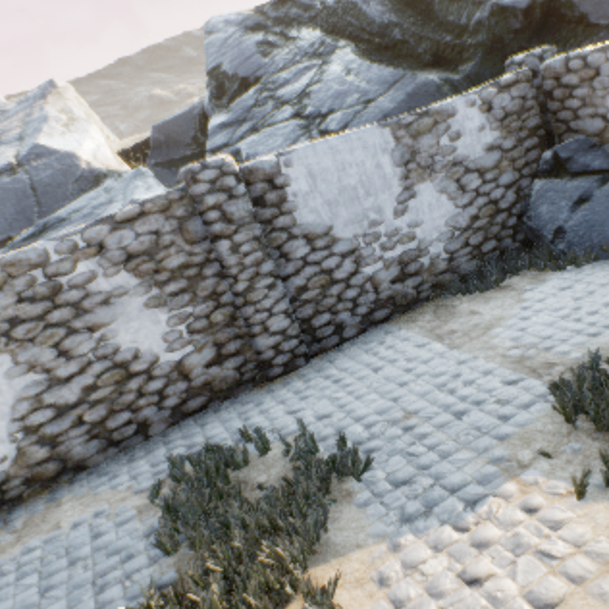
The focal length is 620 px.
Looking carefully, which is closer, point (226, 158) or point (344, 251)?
point (226, 158)

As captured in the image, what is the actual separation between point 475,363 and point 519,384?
913mm

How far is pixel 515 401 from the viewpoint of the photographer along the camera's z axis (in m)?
6.22

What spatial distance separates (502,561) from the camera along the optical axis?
4.31 m

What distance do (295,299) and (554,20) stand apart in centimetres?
822

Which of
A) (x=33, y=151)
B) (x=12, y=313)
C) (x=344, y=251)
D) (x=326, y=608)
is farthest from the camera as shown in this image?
(x=33, y=151)

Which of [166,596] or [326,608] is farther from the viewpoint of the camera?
[166,596]

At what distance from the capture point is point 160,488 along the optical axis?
23.6ft

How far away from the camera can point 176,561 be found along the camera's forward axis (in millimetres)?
5890

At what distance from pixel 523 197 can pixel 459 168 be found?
1420mm

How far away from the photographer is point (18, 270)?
8093 millimetres

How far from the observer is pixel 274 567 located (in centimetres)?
498

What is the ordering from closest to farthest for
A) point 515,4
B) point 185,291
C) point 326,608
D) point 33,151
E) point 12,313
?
point 326,608, point 12,313, point 185,291, point 515,4, point 33,151

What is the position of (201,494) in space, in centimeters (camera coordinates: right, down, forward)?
(-103, 199, 666)

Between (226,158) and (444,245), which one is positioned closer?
(226,158)

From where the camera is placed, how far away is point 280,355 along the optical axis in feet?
30.2

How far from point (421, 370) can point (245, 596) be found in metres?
3.80

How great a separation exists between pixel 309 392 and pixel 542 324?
3.22 m

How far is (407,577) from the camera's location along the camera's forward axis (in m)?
4.54

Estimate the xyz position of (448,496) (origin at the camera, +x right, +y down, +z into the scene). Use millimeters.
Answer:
(1267, 1664, 5227)

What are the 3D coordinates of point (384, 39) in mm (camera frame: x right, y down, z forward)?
(2021, -6456, 14898)

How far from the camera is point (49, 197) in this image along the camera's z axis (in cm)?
1671

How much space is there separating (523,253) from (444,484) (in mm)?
5848
